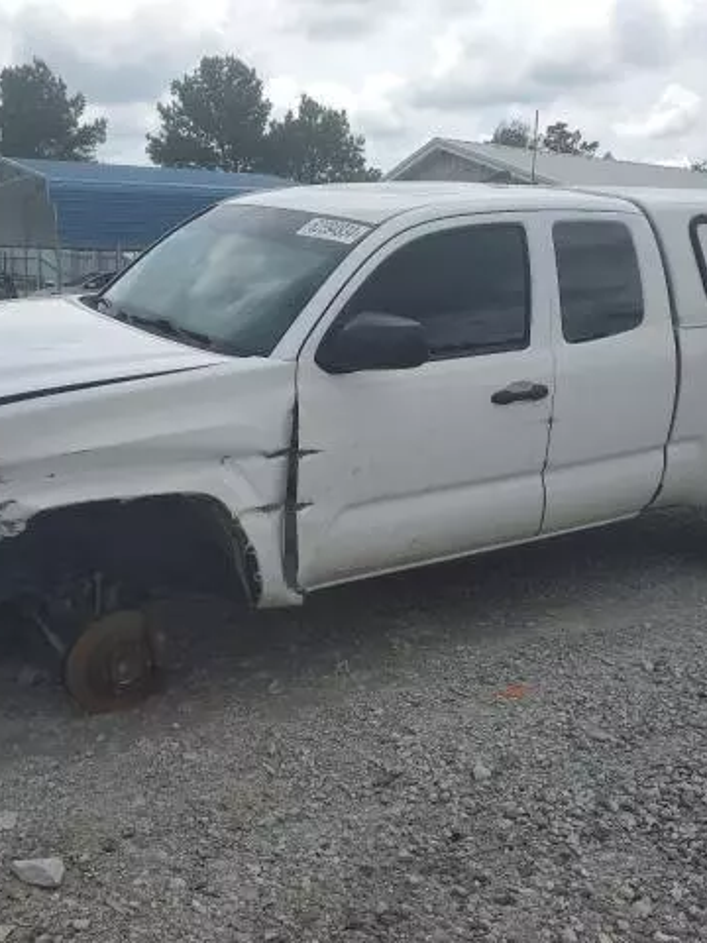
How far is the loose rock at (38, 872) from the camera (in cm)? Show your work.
Edge pixels: (10, 871), (65, 866)
Real span ≈ 15.2 cm
Span in pixels = √((65 − 10)² + (871 − 866)²) = 55 px
Focal length ≈ 1170 px
Depth = focal length × real span / span in pixels = 1170 × 15.2 / 55 = 323.3 cm
